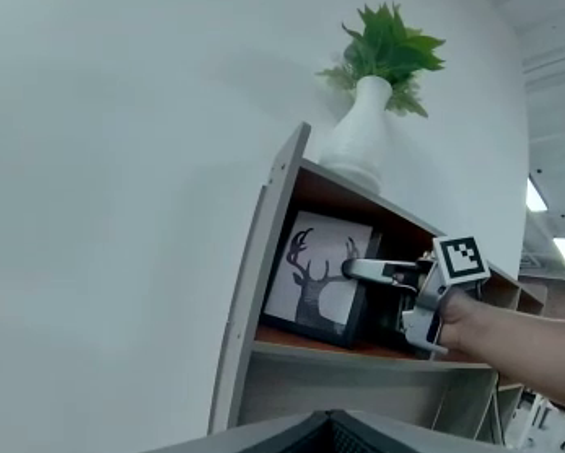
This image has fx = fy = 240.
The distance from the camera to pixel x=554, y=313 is 289 cm.
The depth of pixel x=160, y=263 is 35 cm.
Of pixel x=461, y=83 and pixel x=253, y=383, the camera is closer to pixel x=253, y=383.
